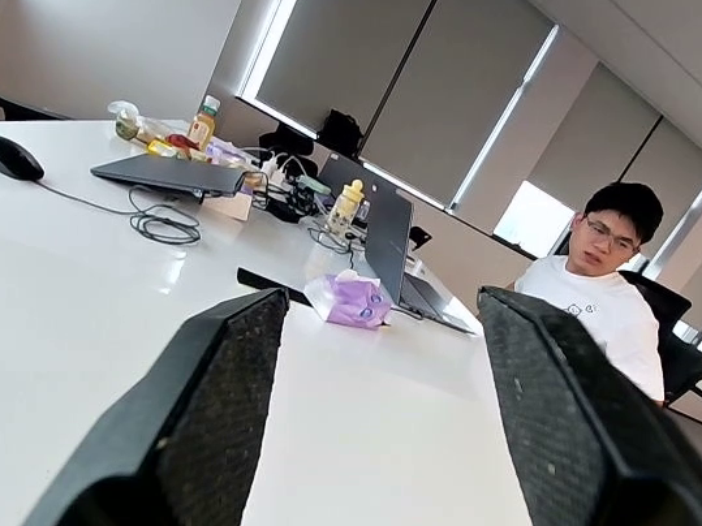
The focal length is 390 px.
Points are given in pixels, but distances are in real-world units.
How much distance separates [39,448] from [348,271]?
1.494ft

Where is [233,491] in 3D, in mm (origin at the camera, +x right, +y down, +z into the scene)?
(-21, 41, 71)

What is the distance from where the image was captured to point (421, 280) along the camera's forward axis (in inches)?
47.51

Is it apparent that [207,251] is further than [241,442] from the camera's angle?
Yes

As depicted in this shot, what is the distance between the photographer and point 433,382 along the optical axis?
60.8 cm

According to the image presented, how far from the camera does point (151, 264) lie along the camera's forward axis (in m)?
0.522

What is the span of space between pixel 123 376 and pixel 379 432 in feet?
0.825

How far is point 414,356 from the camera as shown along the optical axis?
2.190 ft

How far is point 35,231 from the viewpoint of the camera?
46.6 cm

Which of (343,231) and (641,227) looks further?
(343,231)

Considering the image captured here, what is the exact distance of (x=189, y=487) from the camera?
5.6cm

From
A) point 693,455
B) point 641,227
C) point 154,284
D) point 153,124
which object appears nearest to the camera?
point 693,455

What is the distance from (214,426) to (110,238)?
21.74 inches

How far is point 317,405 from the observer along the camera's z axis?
417 mm

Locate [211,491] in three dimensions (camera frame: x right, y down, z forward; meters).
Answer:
(-0.022, 0.036, 0.063)

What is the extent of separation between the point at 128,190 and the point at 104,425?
0.767 m

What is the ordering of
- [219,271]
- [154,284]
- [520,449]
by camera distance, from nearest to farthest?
[520,449]
[154,284]
[219,271]

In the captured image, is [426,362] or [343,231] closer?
[426,362]

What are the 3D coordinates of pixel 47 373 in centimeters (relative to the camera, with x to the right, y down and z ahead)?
(-22.1, 8.0, 30.1)

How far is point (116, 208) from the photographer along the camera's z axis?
2.060 ft

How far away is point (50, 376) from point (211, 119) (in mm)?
1018

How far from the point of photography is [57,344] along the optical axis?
12.99 inches

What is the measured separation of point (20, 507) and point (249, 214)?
0.809 meters
